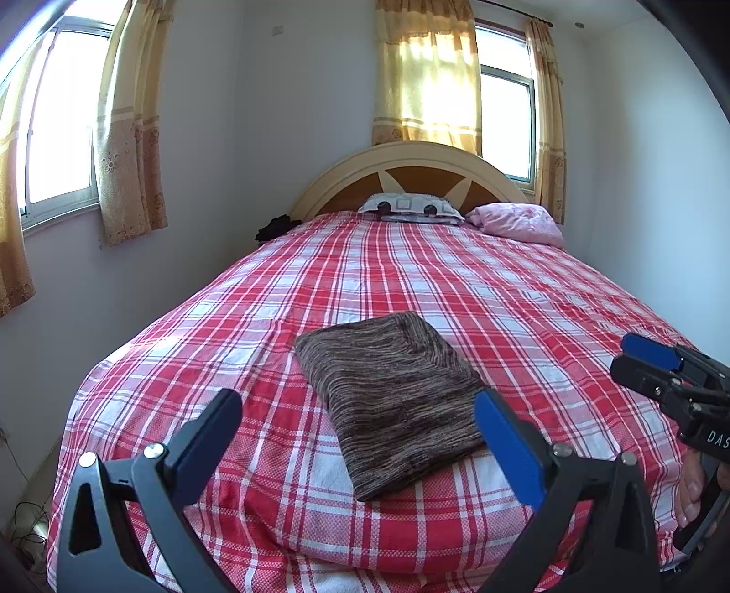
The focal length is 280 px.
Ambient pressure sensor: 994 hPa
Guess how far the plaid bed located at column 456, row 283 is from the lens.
~65.3 cm
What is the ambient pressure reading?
The ambient pressure reading is 994 hPa.
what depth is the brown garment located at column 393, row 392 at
~26.5 cm
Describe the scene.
A bed with a red and white plaid cover stands in a bright room with white walls and yellowish curtains at the windows. A brown streaked cloth lies on the bed, with pillows near the rounded headboard. Black gripper arms with blue pads reach in from the bottom, and a hand holds another device at the right.
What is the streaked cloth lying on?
It is lying on a bed with a red and white plaid cover.
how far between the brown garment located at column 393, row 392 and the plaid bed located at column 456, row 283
~46.5 cm
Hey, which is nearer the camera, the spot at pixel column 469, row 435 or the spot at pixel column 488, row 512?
the spot at pixel column 488, row 512
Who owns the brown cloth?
I can't tell who owns it from the photo.
